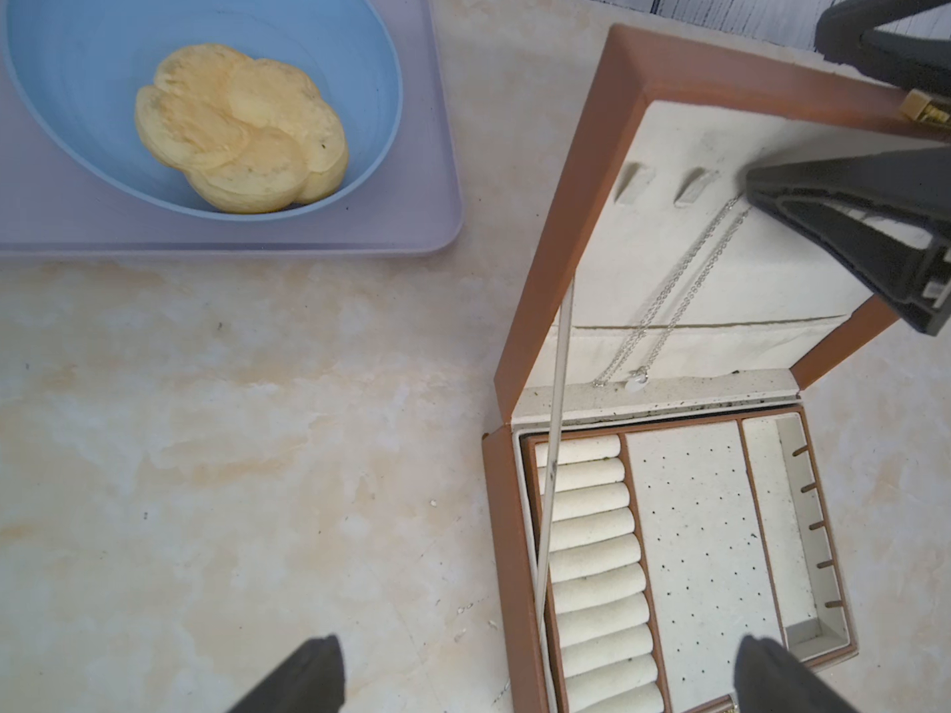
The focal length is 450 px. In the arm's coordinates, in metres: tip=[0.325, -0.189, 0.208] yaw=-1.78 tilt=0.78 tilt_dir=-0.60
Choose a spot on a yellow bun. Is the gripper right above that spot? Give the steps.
Yellow bun: pixel (241, 129)
Going straight down, the gripper lands at: (413, 562)
Error right in the image ≈ -0.110 m
Error up in the image ≈ 0.218 m
Image right, in the arm's axes = (cos(yaw), sin(yaw)) = (cos(-1.78), sin(-1.78)) = (-0.208, -0.978)
Image up, in the arm's axes = (-sin(yaw), cos(yaw)) = (0.978, -0.208)
Move = error right × image right + error up × image up = -0.110 × (-0.208, -0.978) + 0.218 × (0.978, -0.208) = (0.236, 0.062) m
New position = tip + move = (0.325, -0.189) + (0.236, 0.062) = (0.561, -0.127) m
Length of the move = √(0.236² + 0.062²) = 0.244 m
Lined up (within 0.02 m)? 0.244 ≥ 0.02, so no
